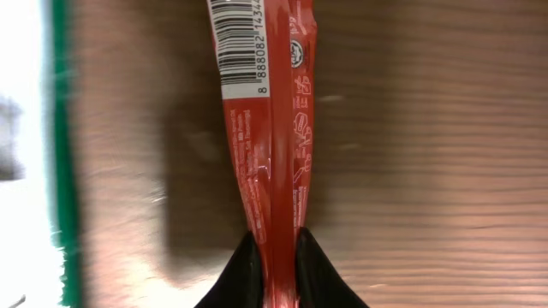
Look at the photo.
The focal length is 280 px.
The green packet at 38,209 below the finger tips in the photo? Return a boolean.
False.
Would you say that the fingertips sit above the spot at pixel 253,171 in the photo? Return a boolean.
False.
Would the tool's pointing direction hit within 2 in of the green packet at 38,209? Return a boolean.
False
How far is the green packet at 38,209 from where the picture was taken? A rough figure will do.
Depth: 4 in.
